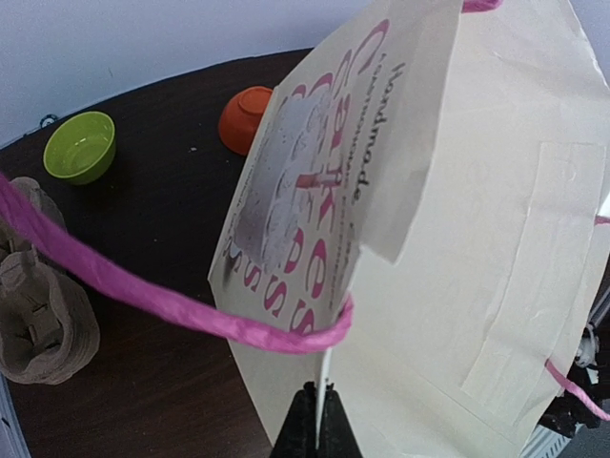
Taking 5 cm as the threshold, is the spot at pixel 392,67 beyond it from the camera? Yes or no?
Yes.
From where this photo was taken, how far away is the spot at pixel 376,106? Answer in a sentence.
Measured from the camera, the spot at pixel 376,106 is 8.9 cm away.
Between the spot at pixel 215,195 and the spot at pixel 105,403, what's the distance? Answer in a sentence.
Going straight from the spot at pixel 215,195 to the spot at pixel 105,403 covers 29.4 cm.
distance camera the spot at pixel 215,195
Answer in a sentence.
The picture puts the spot at pixel 215,195 at a depth of 40.0 cm.
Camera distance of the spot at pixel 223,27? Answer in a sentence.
The spot at pixel 223,27 is at a depth of 44.4 cm.
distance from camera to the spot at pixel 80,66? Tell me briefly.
The depth at the spot at pixel 80,66 is 36.7 cm.
